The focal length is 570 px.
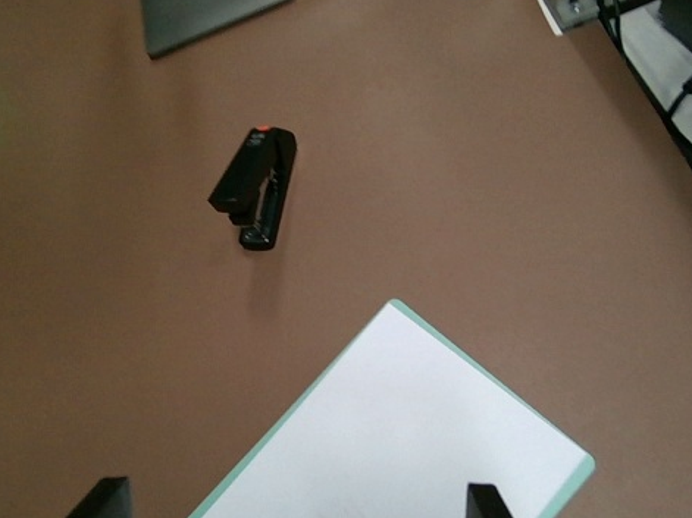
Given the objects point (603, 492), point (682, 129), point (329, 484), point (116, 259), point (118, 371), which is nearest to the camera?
point (603, 492)

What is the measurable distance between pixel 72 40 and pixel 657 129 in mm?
779

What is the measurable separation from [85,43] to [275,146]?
428mm

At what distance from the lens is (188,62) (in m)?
0.751

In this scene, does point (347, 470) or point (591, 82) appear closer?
point (347, 470)

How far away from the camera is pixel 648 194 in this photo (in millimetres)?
517

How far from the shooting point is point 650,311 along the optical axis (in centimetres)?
47.4

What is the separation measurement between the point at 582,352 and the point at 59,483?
1.664 ft

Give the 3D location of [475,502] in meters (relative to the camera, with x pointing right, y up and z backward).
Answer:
(0.031, -0.059, -0.135)

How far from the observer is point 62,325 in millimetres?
626

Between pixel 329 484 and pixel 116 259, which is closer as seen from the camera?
pixel 329 484

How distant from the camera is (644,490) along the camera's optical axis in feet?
1.375

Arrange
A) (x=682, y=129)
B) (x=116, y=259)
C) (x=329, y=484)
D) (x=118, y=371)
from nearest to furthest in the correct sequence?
1. (x=329, y=484)
2. (x=682, y=129)
3. (x=118, y=371)
4. (x=116, y=259)

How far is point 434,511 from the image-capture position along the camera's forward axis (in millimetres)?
447

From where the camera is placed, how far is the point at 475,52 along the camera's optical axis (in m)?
0.636

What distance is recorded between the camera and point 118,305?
0.617 m

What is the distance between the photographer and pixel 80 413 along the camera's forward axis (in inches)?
22.54

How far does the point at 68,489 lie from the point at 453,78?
58.1cm

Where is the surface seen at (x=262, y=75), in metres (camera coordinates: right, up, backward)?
(-0.103, 0.224, -0.706)

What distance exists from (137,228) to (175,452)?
266 mm

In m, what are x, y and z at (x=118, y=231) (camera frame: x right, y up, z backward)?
(-0.266, 0.032, -0.663)

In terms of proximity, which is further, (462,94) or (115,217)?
(115,217)

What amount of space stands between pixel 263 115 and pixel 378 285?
10.53 inches
